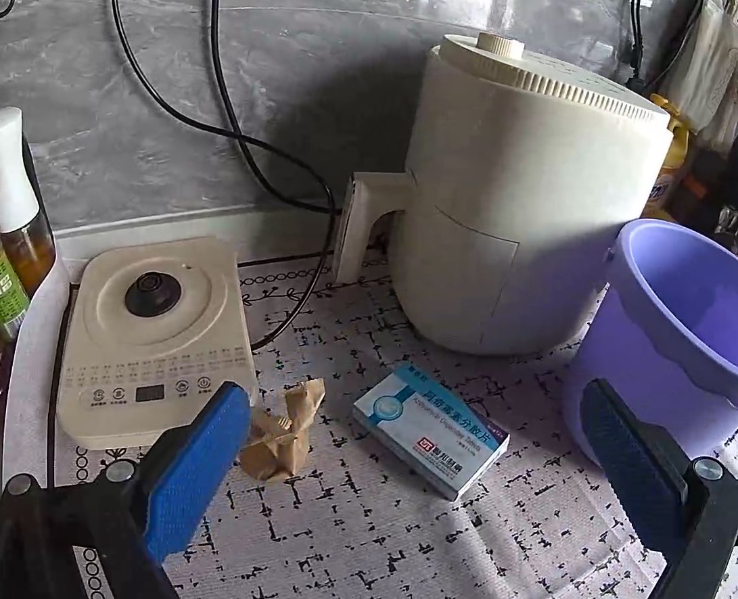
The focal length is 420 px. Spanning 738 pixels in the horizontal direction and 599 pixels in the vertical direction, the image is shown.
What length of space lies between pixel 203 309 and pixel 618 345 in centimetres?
33.1

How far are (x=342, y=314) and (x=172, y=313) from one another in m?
0.16

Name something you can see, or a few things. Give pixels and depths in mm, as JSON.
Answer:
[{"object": "medicine box", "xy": [431, 430], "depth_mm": 290}]

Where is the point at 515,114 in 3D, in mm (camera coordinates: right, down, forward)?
(90, -116, 230)

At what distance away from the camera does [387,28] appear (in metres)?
0.35

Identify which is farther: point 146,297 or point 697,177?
point 697,177

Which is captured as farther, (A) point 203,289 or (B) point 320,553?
(A) point 203,289

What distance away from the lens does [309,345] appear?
372 mm

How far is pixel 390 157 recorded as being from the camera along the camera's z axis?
17.85 inches

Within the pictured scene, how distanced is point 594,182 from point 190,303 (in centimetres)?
34.3

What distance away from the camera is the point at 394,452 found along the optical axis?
292mm

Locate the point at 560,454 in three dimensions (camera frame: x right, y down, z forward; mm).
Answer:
(157, 134, 306)

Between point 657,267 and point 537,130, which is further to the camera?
point 657,267

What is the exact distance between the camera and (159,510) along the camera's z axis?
69mm

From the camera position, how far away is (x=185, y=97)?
329mm

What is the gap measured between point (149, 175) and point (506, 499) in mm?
435

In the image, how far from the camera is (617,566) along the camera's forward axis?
0.23 metres

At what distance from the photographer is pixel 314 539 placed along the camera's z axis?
24.5 cm
